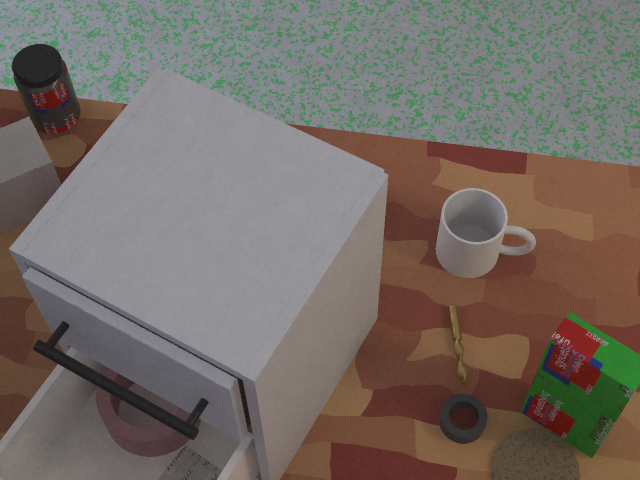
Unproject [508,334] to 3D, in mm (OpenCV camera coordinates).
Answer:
(211, 106, 1195)

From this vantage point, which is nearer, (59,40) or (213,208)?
(213,208)

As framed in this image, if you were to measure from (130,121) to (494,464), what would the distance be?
1.680 ft

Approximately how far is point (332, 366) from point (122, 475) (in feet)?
0.80

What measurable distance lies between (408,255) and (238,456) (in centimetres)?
35.2

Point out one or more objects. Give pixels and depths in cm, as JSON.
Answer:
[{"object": "box", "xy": [582, 384], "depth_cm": 101.4}]

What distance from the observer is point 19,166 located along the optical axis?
1.21 metres

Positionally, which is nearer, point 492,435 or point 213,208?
point 213,208

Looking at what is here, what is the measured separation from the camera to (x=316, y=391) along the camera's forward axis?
108.5cm

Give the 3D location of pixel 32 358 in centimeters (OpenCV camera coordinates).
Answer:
(-31.9, 13.2, 118.7)

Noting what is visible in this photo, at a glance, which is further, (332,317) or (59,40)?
(59,40)

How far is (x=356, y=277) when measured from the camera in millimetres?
1020

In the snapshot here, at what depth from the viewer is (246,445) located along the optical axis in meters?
1.01

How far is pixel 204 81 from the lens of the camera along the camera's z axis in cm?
250.1

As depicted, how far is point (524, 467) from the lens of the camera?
1114 millimetres

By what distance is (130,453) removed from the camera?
111.5cm

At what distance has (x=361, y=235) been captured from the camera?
96.3 cm

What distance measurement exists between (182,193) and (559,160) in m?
0.56
